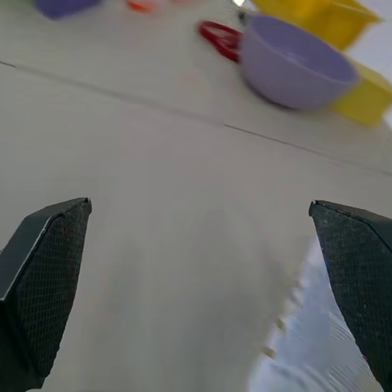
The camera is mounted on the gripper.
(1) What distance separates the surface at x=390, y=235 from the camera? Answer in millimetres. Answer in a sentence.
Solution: The surface at x=390, y=235 lies at roughly 74 mm from the camera.
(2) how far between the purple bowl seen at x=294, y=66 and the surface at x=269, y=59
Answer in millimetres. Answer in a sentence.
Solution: Measured point to point, the purple bowl seen at x=294, y=66 and the surface at x=269, y=59 are 25 mm apart.
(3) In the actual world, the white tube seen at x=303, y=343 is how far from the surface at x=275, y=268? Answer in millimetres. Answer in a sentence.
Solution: The Euclidean distance from the white tube seen at x=303, y=343 to the surface at x=275, y=268 measures 44 mm.
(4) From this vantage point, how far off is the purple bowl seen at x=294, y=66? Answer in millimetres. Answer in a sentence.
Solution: The purple bowl seen at x=294, y=66 appears at a camera distance of 333 mm.
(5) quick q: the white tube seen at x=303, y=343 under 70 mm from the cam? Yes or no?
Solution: no
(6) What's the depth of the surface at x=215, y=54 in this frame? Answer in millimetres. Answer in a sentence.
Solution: The z-distance from the camera to the surface at x=215, y=54 is 401 mm.
